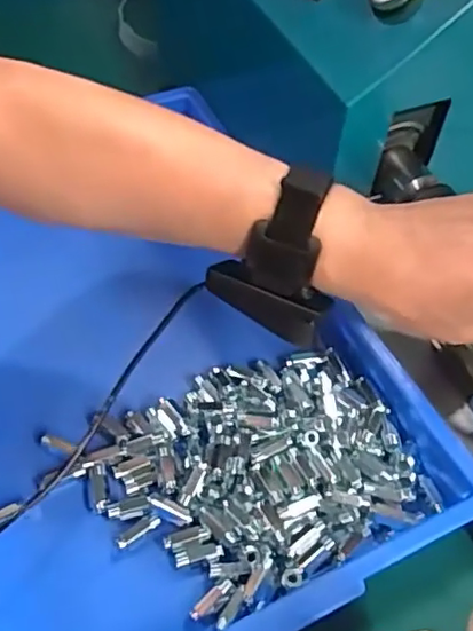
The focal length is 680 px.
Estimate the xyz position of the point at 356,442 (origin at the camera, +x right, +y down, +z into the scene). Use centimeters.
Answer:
(7.6, 8.0, 41.9)

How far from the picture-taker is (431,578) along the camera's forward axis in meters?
0.393

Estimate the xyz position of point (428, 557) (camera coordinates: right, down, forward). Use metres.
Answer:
(0.117, 0.148, 0.400)

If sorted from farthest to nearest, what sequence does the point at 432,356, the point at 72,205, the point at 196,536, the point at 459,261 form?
1. the point at 432,356
2. the point at 196,536
3. the point at 72,205
4. the point at 459,261

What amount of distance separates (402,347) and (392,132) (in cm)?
14.5

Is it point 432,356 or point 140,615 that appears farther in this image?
point 432,356

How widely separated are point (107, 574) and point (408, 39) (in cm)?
35.2

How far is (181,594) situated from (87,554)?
5.9cm

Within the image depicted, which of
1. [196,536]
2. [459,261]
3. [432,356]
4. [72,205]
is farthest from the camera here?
[432,356]

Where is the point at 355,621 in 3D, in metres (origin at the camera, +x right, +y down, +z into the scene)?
(0.069, 0.178, 0.382)

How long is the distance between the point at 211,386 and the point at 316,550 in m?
0.130

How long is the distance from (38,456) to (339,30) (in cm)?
32.1

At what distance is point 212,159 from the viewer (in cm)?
34.9

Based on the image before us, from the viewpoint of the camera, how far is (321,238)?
0.332 metres

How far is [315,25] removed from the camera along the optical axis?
0.430m

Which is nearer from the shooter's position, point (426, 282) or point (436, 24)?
point (426, 282)

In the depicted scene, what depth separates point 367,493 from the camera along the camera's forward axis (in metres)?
0.405

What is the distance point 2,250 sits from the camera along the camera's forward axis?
0.519 metres

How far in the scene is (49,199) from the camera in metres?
0.352

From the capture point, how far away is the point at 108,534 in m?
0.398

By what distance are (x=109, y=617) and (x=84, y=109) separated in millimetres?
271

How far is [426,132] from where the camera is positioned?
0.468 metres

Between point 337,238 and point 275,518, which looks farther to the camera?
point 275,518
